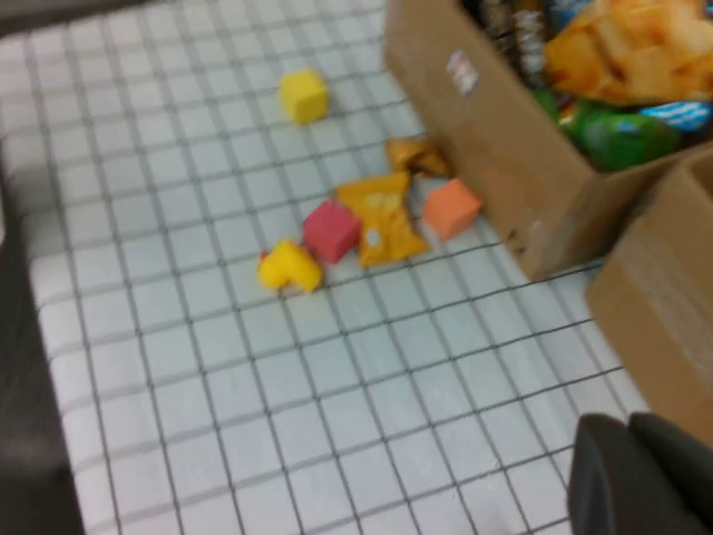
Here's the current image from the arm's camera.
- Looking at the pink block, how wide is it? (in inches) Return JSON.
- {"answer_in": 1.8}
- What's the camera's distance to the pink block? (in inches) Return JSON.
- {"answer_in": 22.6}
